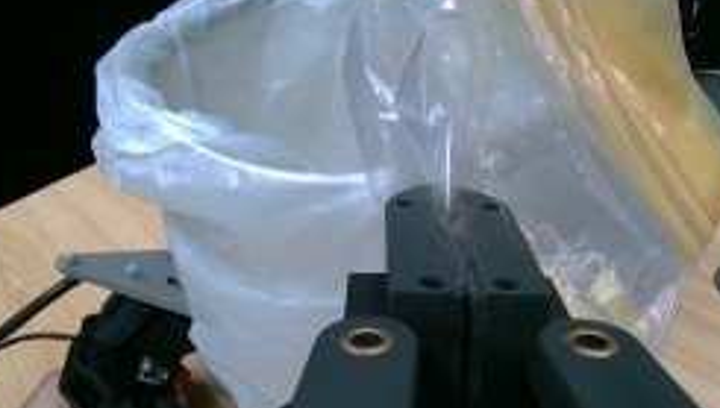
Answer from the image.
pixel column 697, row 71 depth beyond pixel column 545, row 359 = 1815 mm.
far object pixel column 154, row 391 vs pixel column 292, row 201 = Pixel column 154, row 391.
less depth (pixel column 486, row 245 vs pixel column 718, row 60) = Pixel column 486, row 245.
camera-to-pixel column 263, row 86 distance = 327 mm.
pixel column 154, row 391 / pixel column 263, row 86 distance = 165 mm.
